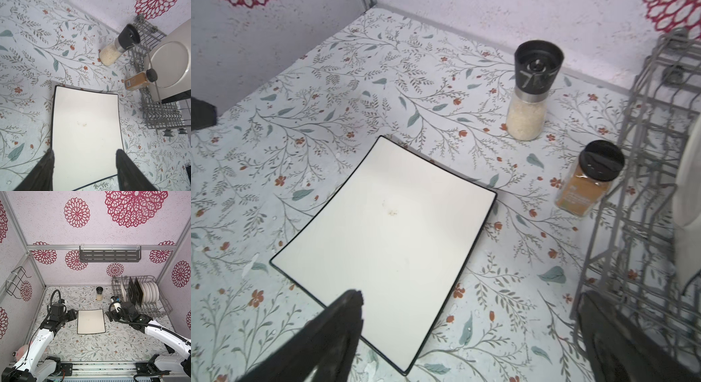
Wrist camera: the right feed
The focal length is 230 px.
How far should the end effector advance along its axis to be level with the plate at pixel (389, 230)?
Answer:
188 millimeters
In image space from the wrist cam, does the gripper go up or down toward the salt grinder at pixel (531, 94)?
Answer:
up
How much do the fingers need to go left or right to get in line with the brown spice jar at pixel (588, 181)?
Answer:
131 millimeters right
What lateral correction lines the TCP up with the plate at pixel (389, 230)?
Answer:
112 millimeters left
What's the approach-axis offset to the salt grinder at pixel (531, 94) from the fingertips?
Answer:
256 millimeters
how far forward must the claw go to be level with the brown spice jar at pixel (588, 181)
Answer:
157 millimeters
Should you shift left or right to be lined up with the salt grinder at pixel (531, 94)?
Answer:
right
